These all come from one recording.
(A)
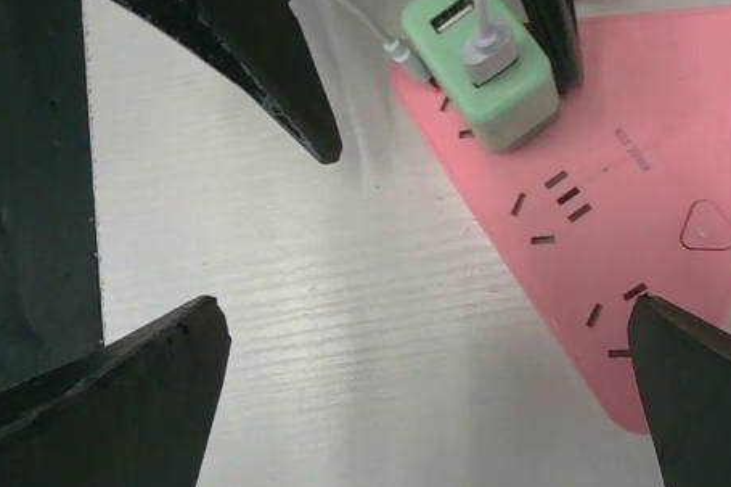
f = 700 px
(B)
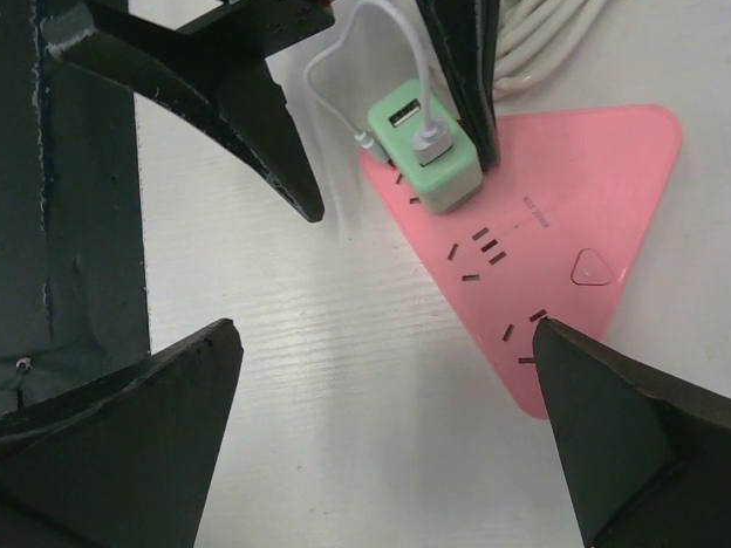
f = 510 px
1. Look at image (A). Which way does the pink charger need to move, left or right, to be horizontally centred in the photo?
Left.
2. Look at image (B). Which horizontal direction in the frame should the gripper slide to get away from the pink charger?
Left.
